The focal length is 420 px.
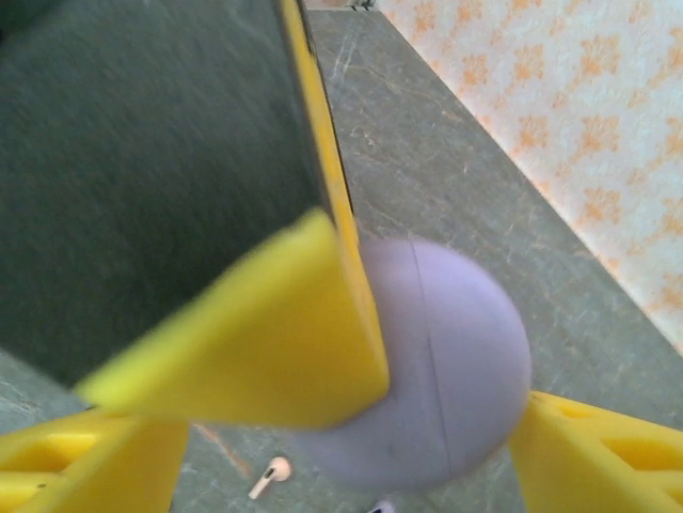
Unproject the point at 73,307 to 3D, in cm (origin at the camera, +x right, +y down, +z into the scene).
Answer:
(-3.1, 0.6, 4.7)

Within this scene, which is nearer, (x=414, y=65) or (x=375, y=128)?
(x=375, y=128)

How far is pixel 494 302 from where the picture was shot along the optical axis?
7.6 cm

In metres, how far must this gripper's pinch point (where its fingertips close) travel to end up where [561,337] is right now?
0.441

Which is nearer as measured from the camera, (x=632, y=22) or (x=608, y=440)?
(x=608, y=440)

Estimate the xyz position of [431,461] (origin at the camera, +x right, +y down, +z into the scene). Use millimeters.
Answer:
(16, 38, 75)

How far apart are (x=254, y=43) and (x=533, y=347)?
464 millimetres

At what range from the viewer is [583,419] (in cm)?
7.6

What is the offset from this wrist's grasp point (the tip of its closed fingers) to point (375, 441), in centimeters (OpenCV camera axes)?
(0.5, -0.1, -1.9)

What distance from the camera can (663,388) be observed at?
465 millimetres

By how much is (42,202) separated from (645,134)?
61.8 cm

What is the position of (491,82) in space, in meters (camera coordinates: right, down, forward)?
(0.226, -0.264, 0.644)

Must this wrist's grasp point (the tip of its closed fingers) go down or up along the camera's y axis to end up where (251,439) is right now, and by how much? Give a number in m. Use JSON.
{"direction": "down", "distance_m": 0.103}

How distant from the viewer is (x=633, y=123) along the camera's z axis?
19.90 inches

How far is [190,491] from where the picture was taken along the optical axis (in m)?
0.279

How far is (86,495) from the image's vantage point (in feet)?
0.198

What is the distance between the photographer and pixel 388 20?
747mm

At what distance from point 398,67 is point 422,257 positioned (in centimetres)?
66.6

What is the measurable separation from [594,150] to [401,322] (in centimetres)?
59.3

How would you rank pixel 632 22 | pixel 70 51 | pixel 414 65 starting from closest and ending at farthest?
1. pixel 70 51
2. pixel 632 22
3. pixel 414 65

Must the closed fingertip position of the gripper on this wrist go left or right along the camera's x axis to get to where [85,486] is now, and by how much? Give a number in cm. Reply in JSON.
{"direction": "left", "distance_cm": 3.8}

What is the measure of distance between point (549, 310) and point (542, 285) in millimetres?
32

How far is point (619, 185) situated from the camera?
1.760 ft

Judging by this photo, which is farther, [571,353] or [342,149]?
[342,149]

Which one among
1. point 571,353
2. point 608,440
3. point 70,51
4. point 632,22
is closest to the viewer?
point 70,51

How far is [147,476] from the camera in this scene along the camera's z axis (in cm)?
7.7

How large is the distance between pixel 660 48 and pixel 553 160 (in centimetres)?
17.2
